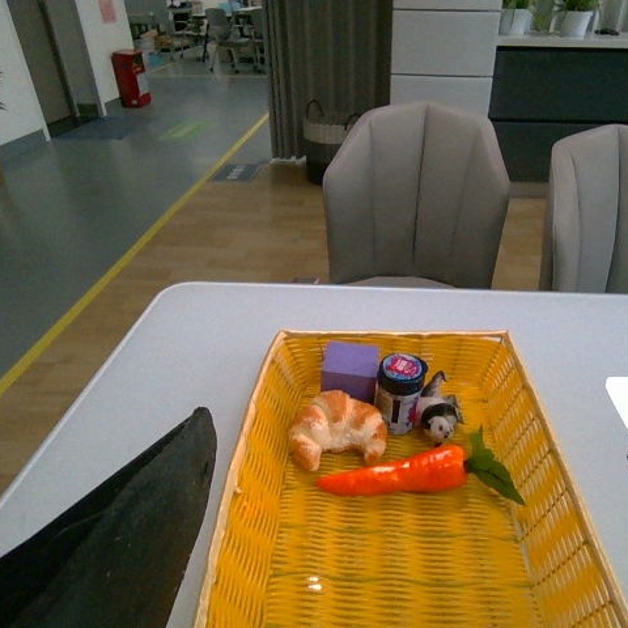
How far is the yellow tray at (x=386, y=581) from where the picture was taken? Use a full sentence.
Along the camera's viewing axis, the yellow tray at (x=386, y=581) is 0.415m out.
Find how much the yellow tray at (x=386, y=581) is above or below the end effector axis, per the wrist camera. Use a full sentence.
According to the wrist camera, the yellow tray at (x=386, y=581) sits relative to the claw's center line at 0.319m down.
